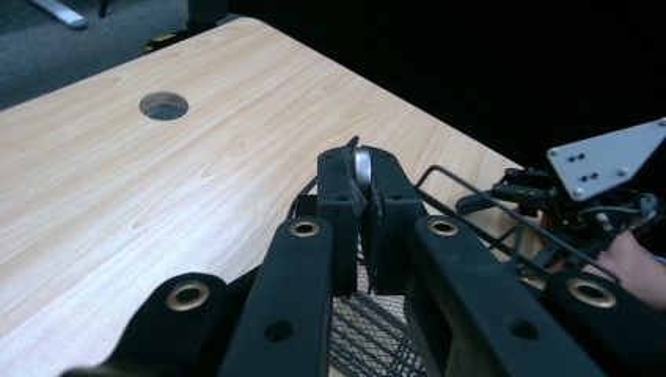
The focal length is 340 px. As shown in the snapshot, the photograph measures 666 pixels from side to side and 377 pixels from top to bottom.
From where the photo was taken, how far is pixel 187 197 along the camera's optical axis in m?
0.311

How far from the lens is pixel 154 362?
0.047 meters

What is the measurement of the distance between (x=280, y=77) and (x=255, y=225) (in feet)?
0.782

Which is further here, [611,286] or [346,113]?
[346,113]

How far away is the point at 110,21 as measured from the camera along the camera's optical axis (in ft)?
5.002

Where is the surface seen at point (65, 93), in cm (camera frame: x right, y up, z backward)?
(-27.8, 9.9, -35.0)

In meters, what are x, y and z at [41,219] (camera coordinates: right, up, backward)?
(-0.229, -0.024, -0.265)

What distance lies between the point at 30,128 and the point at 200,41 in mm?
234

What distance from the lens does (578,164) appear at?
0.888 feet

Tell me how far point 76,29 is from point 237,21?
4.488 feet

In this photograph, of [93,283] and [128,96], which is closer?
[93,283]

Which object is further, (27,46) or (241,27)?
(27,46)

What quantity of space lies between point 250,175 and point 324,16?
914mm

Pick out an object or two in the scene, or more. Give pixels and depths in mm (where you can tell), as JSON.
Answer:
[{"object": "black wire basket", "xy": [473, 198]}, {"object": "metal utensil", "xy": [362, 165], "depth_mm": 103}]

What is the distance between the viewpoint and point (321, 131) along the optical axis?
1.357ft

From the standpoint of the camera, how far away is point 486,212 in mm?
399

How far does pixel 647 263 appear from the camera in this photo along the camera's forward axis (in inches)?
11.20

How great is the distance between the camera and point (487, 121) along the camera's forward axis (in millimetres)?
893
